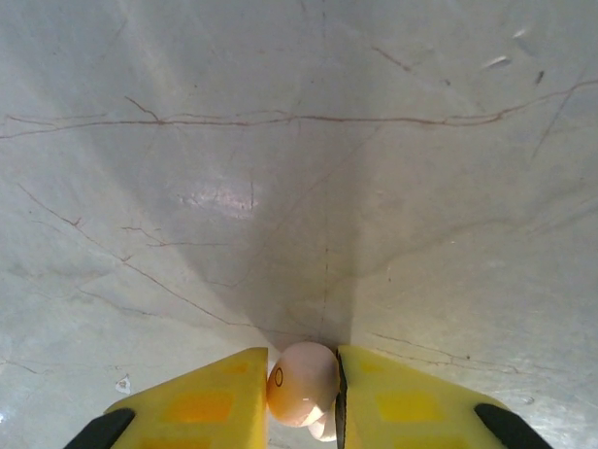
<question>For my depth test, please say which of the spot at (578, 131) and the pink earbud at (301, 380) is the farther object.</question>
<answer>My answer is the pink earbud at (301, 380).</answer>
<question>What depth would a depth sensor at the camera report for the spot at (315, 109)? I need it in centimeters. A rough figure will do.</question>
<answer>I'd say 7 centimeters.</answer>
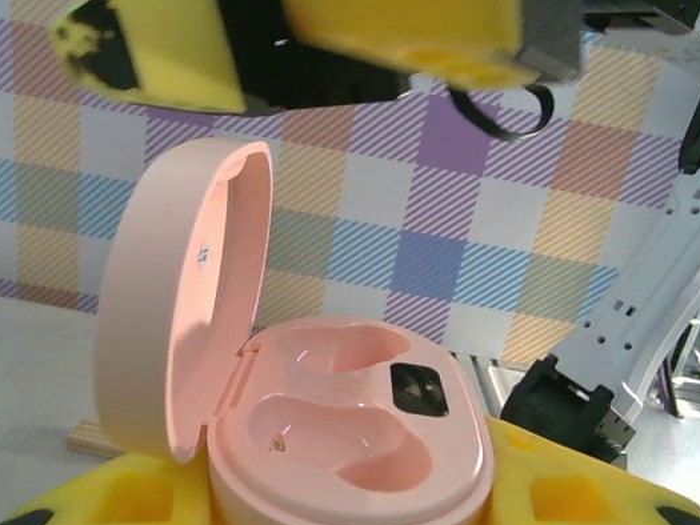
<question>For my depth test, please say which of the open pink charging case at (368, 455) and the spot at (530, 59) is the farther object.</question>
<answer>My answer is the spot at (530, 59).</answer>
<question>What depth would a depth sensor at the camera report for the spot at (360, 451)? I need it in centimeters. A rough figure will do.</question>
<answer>I'd say 7 centimeters.</answer>
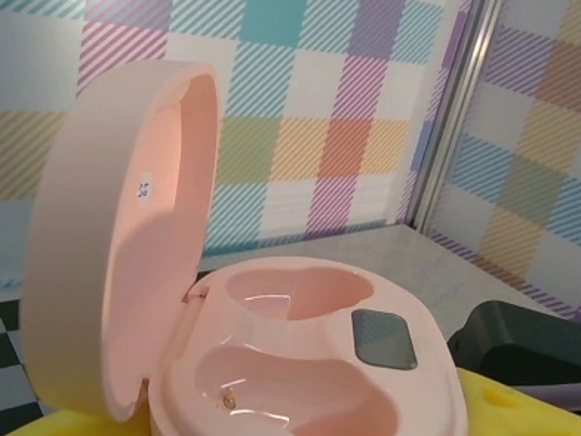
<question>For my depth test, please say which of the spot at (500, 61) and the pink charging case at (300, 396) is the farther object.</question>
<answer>My answer is the spot at (500, 61).</answer>
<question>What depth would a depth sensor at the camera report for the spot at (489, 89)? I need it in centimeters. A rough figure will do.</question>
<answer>I'd say 90 centimeters.</answer>
